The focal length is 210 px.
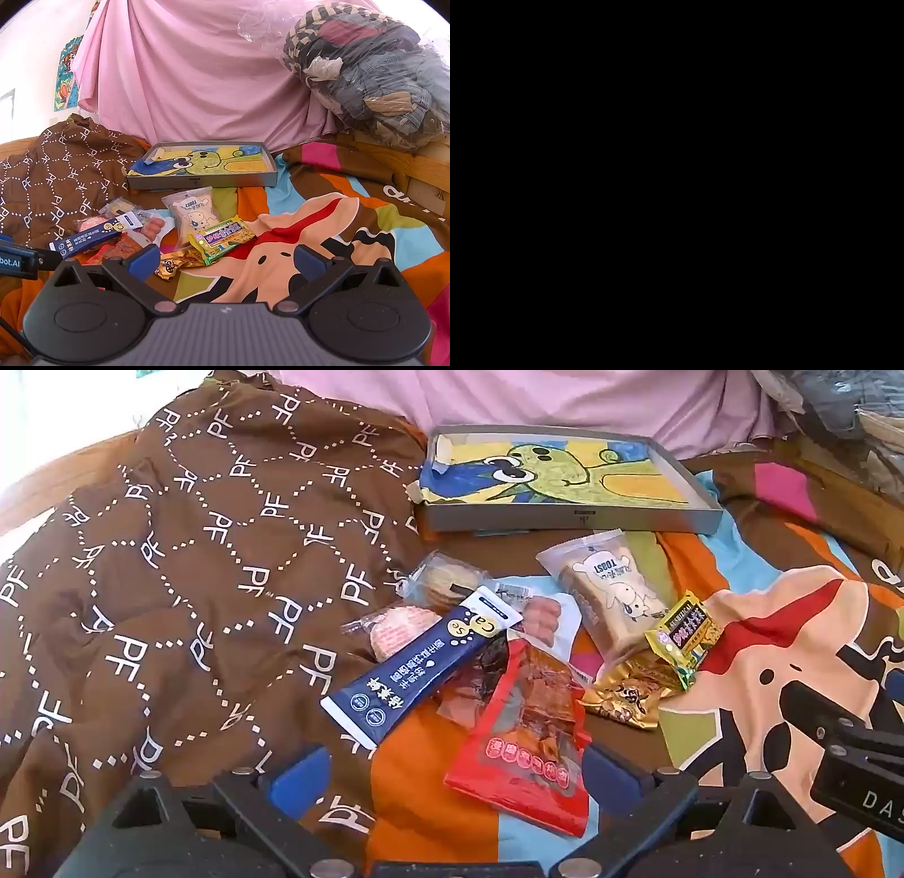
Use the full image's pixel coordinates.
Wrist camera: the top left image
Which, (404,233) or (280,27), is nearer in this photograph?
(404,233)

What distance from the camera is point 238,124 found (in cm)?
64.3

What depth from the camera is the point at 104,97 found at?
0.596m

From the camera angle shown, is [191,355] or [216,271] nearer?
[191,355]

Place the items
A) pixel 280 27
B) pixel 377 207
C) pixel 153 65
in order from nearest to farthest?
pixel 377 207 < pixel 280 27 < pixel 153 65

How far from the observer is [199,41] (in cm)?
57.5

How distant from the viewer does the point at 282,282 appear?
0.212 metres

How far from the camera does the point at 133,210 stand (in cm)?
37.4

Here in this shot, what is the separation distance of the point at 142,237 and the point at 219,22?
74.1 cm

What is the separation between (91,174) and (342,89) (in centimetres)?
64.4

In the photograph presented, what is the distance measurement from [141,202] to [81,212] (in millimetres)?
140

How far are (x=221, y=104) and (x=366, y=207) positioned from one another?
52.8 cm

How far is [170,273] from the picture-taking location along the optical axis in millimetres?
257

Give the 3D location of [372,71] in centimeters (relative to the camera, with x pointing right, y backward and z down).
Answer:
(31.7, -31.2, -27.2)

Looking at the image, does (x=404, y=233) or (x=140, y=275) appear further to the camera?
(x=404, y=233)

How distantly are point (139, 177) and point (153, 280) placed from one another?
0.883 ft

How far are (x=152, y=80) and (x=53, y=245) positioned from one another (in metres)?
0.599

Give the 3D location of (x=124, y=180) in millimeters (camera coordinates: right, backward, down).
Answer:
(-252, -469, -37)

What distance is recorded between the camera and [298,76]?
51.2cm

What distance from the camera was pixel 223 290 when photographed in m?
0.236

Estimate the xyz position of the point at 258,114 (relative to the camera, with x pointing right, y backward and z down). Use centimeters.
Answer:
(10.0, -63.5, -26.2)

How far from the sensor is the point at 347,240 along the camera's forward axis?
0.231 metres

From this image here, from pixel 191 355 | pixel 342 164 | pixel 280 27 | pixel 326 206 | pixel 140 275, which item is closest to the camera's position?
pixel 191 355
